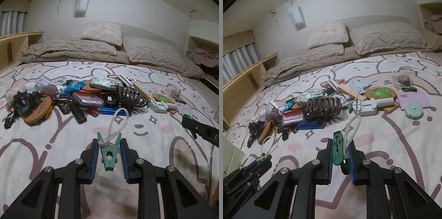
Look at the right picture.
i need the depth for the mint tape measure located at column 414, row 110 18.7 centimeters
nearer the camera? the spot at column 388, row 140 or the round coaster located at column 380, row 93 the spot at column 388, row 140
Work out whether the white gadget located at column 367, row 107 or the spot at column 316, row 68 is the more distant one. the spot at column 316, row 68
